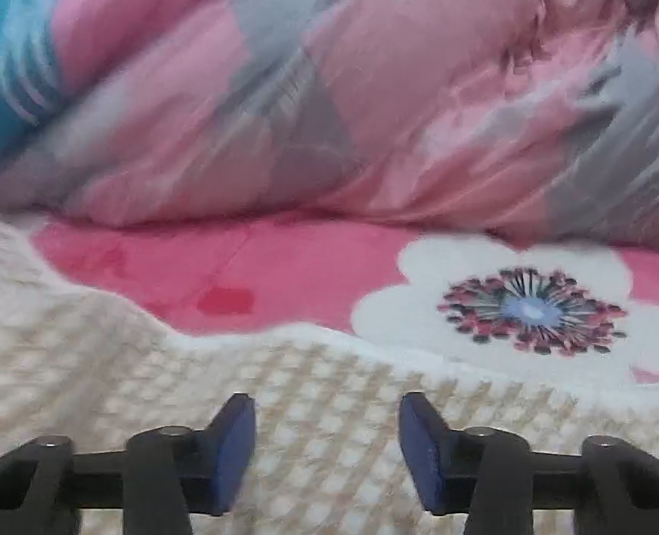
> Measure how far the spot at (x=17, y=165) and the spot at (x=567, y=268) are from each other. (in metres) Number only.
0.594
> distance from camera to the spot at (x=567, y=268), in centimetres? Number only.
43.7
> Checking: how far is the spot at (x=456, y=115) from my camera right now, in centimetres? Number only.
51.3
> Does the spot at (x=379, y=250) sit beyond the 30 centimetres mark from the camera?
Yep.
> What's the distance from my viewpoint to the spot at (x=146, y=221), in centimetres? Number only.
56.1
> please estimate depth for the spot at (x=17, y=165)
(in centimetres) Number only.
58.9
